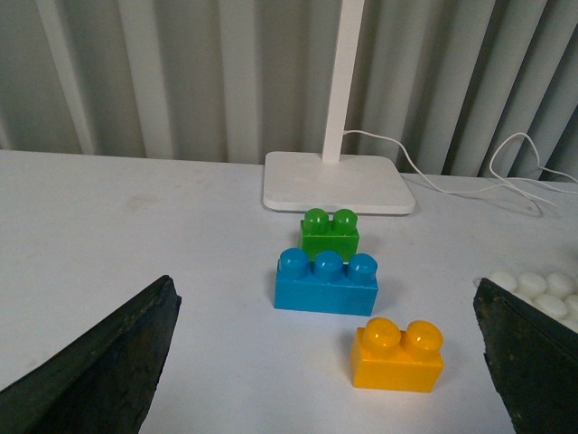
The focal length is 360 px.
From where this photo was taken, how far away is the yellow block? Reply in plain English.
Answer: Roughly 10.6 in.
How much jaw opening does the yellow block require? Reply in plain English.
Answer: Probably around 2.7 in.
